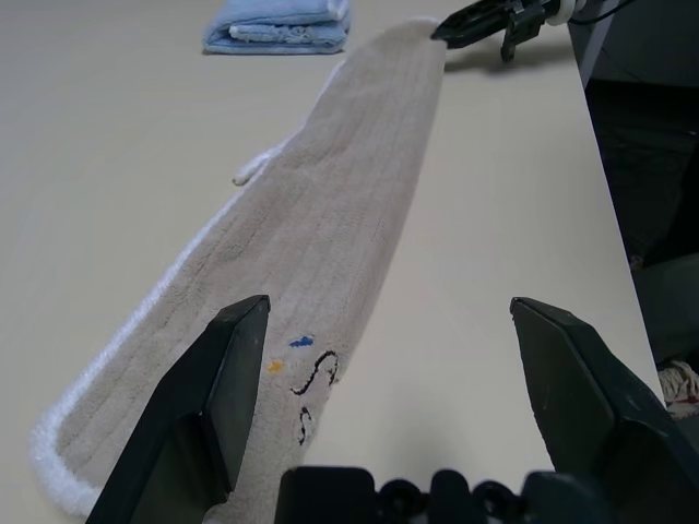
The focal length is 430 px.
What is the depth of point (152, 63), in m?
0.501
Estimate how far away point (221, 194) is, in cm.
32.8
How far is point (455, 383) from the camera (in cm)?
22.6
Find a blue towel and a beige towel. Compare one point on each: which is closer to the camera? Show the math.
Blue towel: at (246, 26), depth ≈ 48.8 cm
Beige towel: at (307, 239), depth ≈ 29.0 cm
Compare the depths: 29.0 < 48.8
Closer to the camera: beige towel
